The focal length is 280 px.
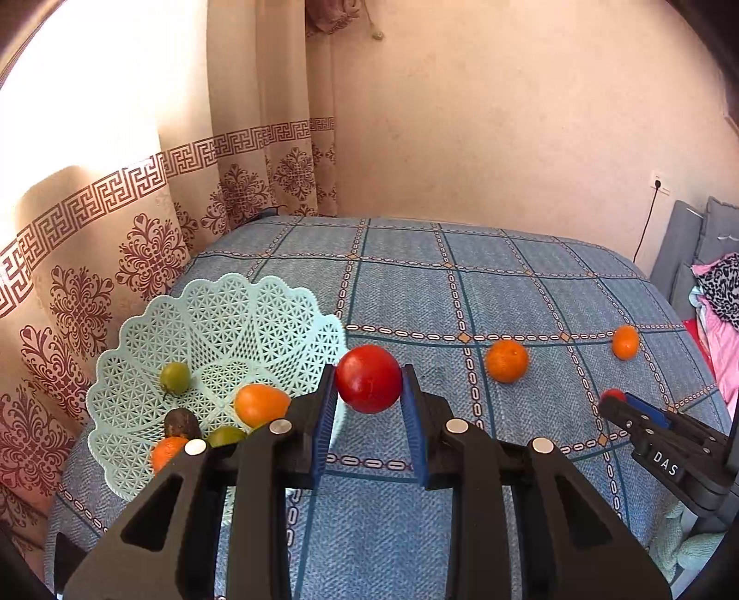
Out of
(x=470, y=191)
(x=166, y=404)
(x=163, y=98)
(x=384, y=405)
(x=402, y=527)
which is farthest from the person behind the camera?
(x=470, y=191)

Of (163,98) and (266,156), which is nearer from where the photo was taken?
(163,98)

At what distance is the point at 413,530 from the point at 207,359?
8.85 inches

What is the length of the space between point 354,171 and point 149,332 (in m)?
0.988

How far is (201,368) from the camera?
0.751 feet

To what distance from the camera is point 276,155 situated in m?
0.630

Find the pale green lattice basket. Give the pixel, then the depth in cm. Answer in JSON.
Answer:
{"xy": [222, 318], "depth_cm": 24.9}

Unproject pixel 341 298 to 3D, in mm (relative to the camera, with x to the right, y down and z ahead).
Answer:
(-27, -5, 309)

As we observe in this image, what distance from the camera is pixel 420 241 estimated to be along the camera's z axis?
0.431 m

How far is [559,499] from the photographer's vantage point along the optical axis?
0.043 metres

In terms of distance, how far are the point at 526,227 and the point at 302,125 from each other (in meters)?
0.942

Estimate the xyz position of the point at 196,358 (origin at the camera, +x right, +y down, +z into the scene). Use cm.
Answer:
(-16.1, 5.3, 23.2)

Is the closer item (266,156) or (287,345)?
(287,345)

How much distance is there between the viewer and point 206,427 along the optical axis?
18.3 cm

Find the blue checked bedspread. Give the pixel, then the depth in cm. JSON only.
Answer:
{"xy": [462, 295], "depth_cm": 32.0}

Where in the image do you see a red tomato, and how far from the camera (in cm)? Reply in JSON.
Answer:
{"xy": [368, 379], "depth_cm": 10.9}

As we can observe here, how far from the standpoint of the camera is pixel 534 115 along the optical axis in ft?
2.482

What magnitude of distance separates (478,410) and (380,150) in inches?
39.40

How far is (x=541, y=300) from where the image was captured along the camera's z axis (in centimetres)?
31.1

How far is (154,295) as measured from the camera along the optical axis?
1.087 feet
